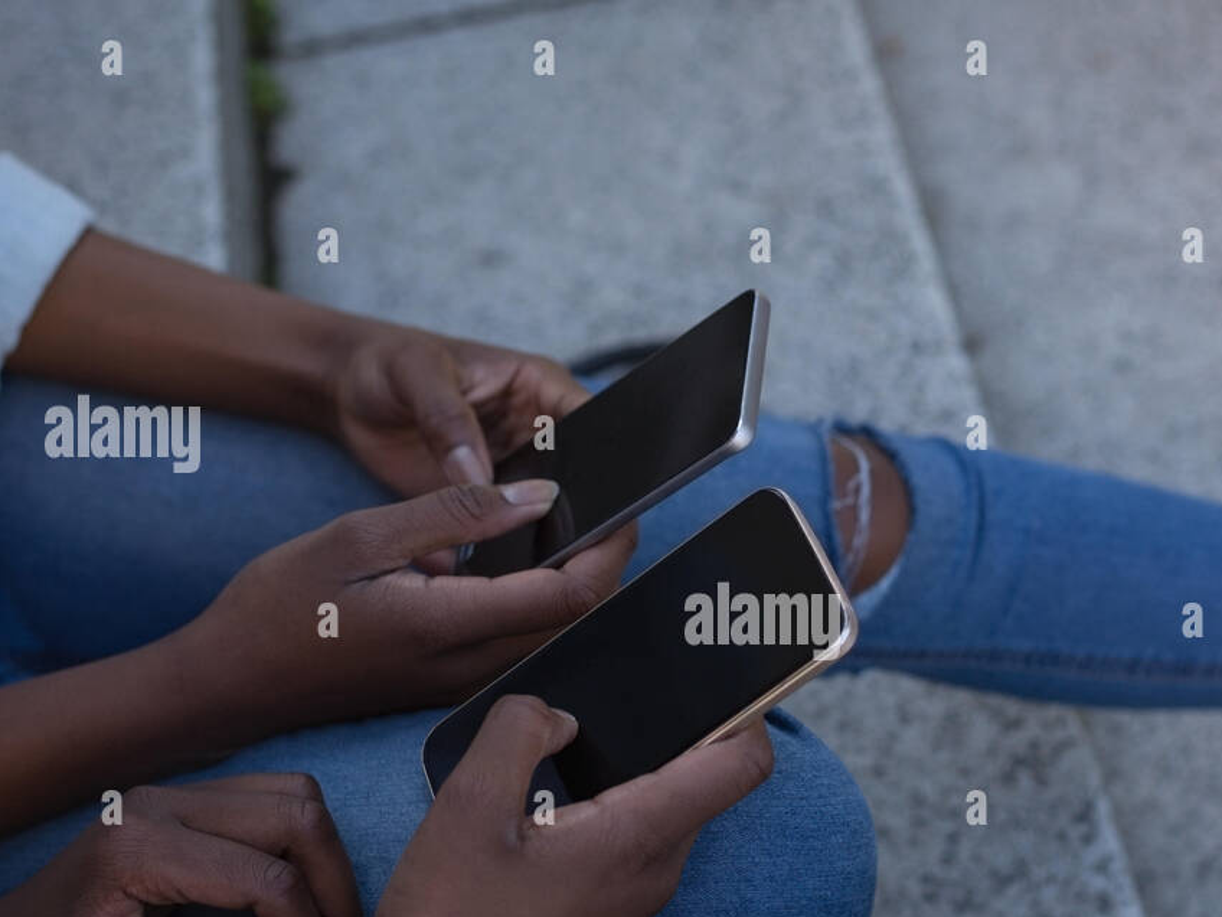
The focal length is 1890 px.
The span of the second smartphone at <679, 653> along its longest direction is 13.5 centimeters.
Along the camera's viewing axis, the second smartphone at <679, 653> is 56.1 centimeters out.
